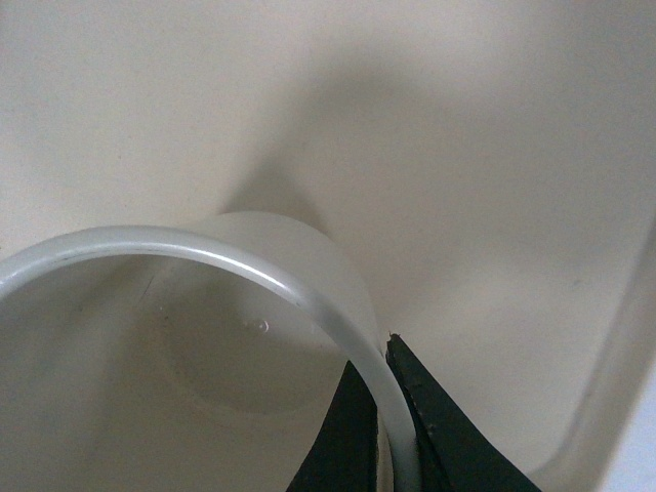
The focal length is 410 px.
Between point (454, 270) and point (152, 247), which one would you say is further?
point (454, 270)

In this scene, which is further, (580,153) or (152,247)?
(580,153)

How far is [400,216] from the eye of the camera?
15.6cm

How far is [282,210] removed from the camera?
0.16 meters

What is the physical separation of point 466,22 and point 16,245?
0.20m

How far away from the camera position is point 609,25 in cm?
14.2

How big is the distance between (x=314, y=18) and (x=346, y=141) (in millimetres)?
47

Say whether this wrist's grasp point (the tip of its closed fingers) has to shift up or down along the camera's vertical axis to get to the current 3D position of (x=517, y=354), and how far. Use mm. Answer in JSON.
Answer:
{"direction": "down", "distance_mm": 19}

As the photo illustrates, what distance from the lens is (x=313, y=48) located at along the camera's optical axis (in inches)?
5.96

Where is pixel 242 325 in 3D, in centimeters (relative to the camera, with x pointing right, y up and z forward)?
(-3.1, -2.7, 14.6)

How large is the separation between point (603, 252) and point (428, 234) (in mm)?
66

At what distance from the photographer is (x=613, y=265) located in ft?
0.50

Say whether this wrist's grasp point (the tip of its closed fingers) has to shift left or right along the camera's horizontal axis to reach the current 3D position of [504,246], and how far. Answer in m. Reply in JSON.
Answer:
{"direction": "right", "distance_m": 0.060}

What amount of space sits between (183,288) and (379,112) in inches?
3.79

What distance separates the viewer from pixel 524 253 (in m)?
0.15

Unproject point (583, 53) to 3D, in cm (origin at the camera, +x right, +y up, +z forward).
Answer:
(9.1, 7.0, 14.4)

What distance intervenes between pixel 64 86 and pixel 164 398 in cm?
12.9

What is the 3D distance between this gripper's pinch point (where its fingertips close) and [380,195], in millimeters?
71

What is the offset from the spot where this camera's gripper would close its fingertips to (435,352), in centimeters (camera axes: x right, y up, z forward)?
(3.5, -1.8, 6.4)

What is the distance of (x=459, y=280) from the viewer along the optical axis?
0.522 ft

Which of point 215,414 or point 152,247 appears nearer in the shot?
point 152,247

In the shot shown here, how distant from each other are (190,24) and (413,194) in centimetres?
10.7

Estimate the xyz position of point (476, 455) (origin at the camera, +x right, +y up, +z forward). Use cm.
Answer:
(2.3, -3.1, 6.2)

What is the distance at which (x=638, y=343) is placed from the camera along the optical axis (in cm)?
15.2

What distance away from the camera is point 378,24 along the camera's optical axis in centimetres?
14.9
